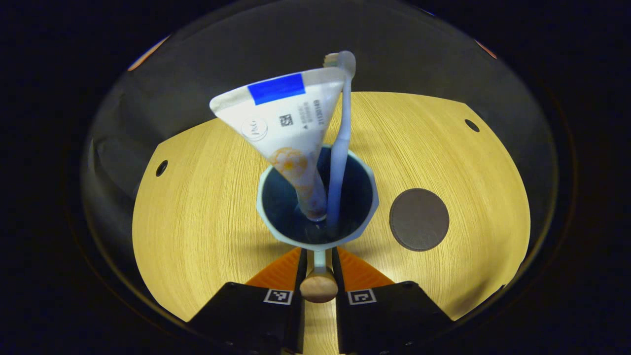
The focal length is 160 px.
- Estimate the real-world distance between the round dark coaster @ 419,219 and the point at 389,126. I need it in inches. Round it. Format: JSON
- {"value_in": 8}
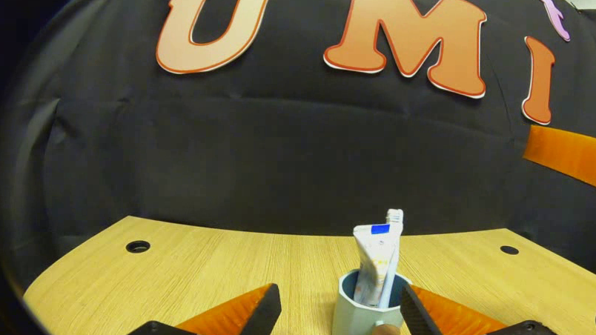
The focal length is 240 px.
- Estimate the real-world distance between the point at 187,47 and the wooden desk @ 158,282. I need it in inches. Round it. Format: JSON
- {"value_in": 20}
